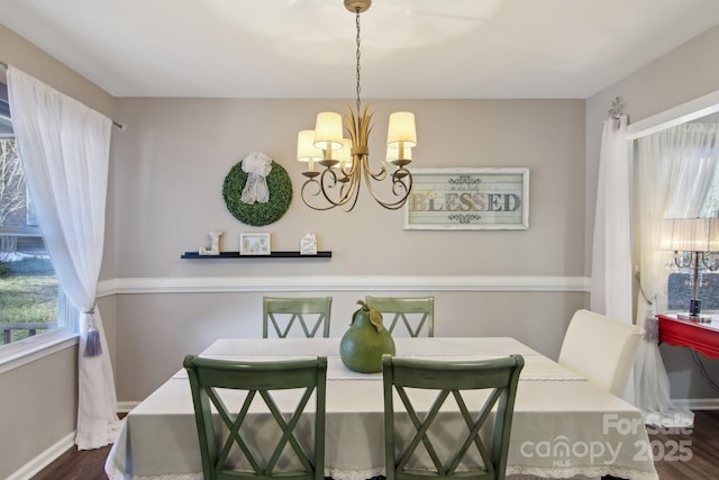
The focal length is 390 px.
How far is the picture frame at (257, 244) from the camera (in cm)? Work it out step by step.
Endpoints: (239, 244), (271, 244)
Real size: about 25.4 cm
Apparent size = 271 - 239 = 32 px
Distance = focal length * real size / apparent size = 390 * 25.4 / 32 = 309.6 cm
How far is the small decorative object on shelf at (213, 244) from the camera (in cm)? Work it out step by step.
Endpoints: (198, 254), (223, 231)
Real size: about 26.4 cm
Apparent size = sqrt((223 - 198)^2 + (254 - 231)^2) = 34 px
Distance = focal length * real size / apparent size = 390 * 26.4 / 34 = 302.8 cm
